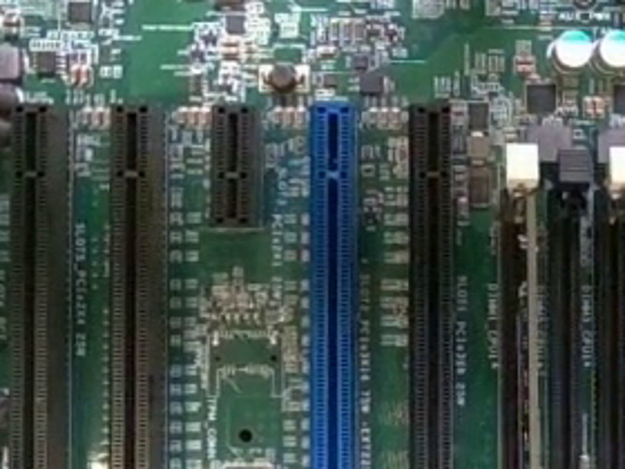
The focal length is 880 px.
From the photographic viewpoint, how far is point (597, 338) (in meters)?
0.182

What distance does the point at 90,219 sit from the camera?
19.8 centimetres

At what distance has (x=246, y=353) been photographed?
0.193m

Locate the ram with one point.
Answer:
(534, 360)

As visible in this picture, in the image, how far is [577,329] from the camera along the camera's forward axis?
0.598ft

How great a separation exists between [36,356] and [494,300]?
0.095 metres

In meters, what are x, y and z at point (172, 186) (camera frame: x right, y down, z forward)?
(-0.029, -0.010, 0.196)

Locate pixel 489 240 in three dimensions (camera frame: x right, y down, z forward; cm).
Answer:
(3.8, 0.1, 18.7)

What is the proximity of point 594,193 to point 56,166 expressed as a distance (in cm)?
11.4

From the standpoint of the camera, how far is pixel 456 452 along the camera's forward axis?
18.6cm

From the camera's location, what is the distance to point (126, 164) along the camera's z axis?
0.192m

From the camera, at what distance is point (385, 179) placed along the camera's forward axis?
191mm

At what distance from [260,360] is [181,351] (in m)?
0.017

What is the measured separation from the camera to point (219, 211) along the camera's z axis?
0.617ft

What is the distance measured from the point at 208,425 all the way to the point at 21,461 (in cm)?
3.7
